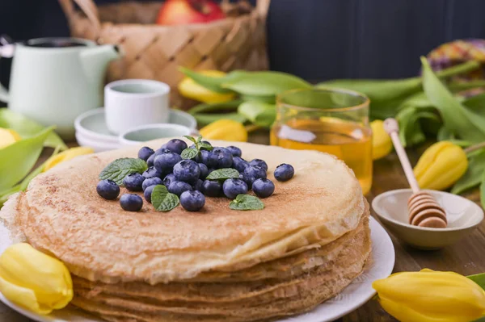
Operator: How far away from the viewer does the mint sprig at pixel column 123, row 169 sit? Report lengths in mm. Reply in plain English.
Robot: The photo places the mint sprig at pixel column 123, row 169 at a depth of 676 mm.
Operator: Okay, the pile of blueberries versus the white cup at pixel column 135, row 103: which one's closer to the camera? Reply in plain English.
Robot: When the pile of blueberries and the white cup at pixel column 135, row 103 are compared by distance to the camera, the closer is the pile of blueberries.
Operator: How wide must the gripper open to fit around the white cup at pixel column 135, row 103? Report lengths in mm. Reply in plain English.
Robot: Width-wise, the white cup at pixel column 135, row 103 comes in at 63 mm.
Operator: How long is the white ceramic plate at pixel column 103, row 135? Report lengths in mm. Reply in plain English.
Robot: Along its longest axis, the white ceramic plate at pixel column 103, row 135 measures 121 mm.
